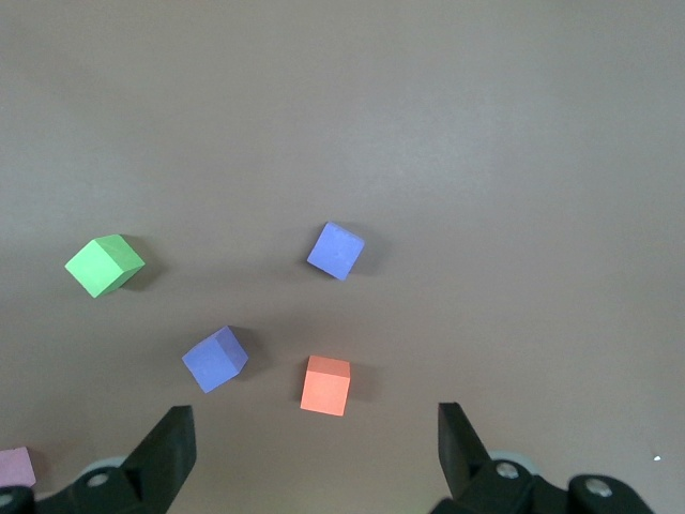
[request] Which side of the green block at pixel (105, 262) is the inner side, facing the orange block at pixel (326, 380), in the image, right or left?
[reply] right
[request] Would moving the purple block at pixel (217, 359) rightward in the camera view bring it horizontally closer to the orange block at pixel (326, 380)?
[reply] yes
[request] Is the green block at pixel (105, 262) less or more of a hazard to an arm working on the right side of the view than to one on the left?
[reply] less
